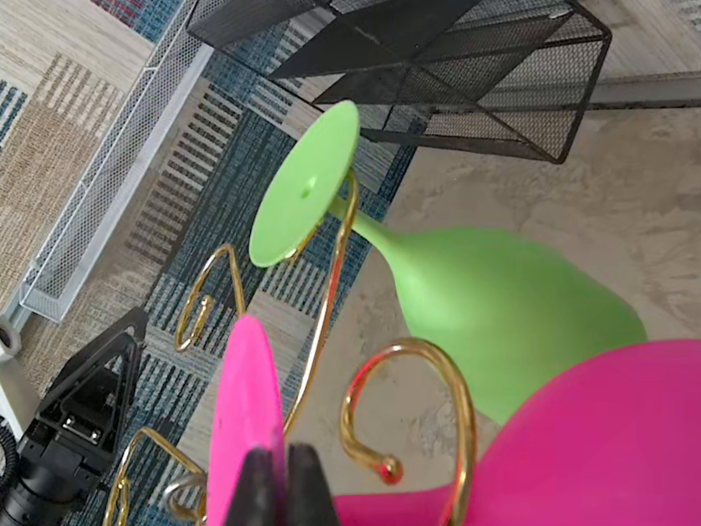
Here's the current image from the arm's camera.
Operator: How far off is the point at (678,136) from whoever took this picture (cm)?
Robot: 52.2 centimetres
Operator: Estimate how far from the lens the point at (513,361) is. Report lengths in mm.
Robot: 258 millimetres
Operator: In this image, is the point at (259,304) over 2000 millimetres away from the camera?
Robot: no
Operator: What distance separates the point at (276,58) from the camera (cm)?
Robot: 79.4 centimetres
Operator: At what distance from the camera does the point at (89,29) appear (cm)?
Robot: 67.2 centimetres
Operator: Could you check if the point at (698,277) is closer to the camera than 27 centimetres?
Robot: no
